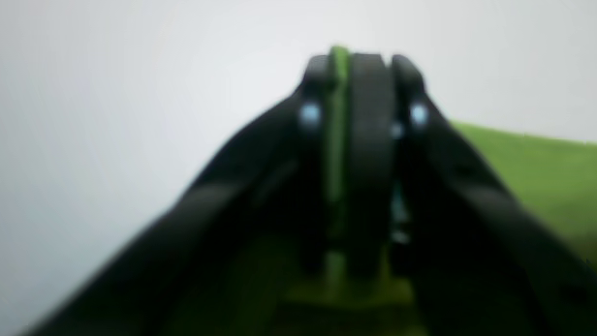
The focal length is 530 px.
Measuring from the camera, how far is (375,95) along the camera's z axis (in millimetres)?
102

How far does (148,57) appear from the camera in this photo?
19.0cm

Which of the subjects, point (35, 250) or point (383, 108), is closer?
point (383, 108)

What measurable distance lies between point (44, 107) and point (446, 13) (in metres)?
0.148

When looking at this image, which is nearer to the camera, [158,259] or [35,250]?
[158,259]

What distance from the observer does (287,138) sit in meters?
0.096

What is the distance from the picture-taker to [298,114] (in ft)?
0.329

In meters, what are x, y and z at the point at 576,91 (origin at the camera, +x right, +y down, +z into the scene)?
(0.103, -0.028, 0.185)

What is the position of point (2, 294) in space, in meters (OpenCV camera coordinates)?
(-0.085, 0.036, 0.165)

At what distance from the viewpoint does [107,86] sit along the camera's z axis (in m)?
0.186

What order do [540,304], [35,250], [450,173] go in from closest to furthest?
[540,304] < [450,173] < [35,250]

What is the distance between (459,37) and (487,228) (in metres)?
0.137

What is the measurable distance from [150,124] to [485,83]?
119 millimetres

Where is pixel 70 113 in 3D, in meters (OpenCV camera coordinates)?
(-0.076, -0.019, 0.183)

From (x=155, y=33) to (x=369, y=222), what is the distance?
0.414 ft

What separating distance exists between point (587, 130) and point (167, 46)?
6.08 inches

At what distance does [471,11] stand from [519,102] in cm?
4.1

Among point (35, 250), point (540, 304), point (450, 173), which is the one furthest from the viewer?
point (35, 250)

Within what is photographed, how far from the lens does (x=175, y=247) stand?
0.226ft

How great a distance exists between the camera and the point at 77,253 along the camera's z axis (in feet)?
0.552

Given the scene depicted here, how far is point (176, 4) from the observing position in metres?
0.197

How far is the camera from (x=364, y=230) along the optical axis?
0.104 meters

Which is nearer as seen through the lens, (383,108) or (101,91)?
(383,108)
